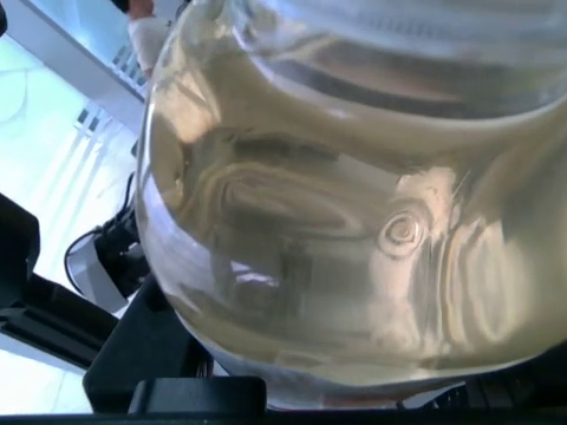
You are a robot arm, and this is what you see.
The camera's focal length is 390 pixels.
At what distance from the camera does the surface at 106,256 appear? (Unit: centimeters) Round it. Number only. 62
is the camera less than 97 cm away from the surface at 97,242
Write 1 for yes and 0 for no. 1
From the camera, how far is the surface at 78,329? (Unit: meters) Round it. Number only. 0.32
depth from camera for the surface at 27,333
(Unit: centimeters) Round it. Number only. 31
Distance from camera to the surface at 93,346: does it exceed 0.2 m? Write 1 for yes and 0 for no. 1
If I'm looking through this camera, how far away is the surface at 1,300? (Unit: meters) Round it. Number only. 0.27
